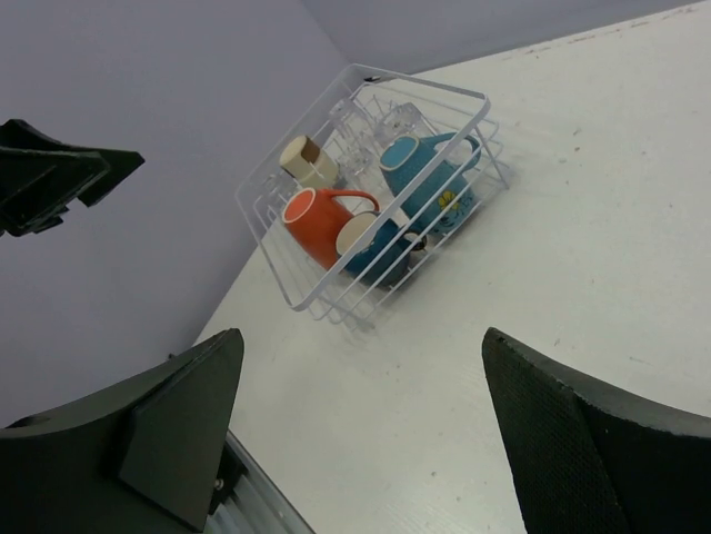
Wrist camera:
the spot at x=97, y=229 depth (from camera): 73.0 cm
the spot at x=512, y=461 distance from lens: 11.6 cm
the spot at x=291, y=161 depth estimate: 69.8 cm
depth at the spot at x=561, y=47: 58.5 cm
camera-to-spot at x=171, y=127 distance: 76.6 cm
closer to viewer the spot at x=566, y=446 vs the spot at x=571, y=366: The spot at x=566, y=446
